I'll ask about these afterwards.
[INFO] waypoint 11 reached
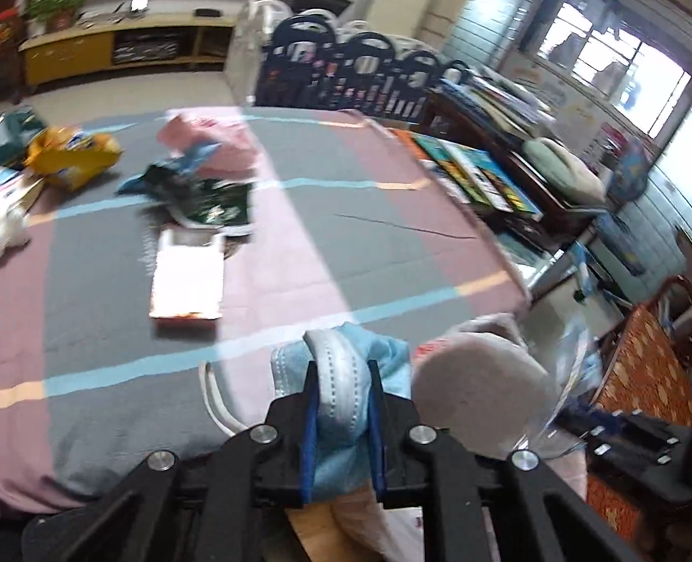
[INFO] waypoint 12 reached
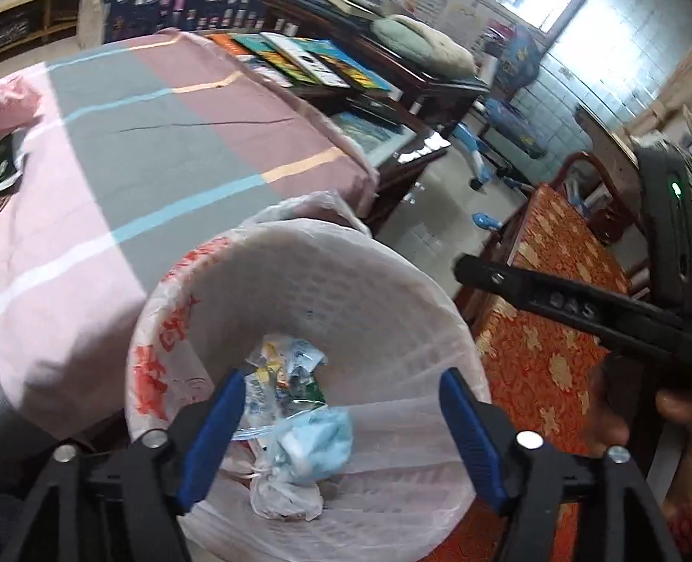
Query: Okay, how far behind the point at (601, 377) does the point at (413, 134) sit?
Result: ~39.3 cm.
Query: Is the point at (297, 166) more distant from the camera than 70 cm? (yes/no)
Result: No.
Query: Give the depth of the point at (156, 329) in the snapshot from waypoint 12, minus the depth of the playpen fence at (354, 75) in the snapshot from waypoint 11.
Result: -134.2 cm.
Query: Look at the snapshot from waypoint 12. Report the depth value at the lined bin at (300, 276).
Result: ~31.4 cm.
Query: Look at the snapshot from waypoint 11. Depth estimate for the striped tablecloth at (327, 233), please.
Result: ~38.2 cm.
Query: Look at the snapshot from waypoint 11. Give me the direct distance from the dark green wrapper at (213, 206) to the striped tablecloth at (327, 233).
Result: ~13.2 cm.
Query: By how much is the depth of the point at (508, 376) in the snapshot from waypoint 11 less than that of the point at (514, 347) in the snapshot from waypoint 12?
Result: 11.9 cm.
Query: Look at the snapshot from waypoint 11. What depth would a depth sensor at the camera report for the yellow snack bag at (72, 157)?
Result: ~25.9 cm.
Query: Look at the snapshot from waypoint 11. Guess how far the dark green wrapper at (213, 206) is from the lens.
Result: ~32.4 cm.
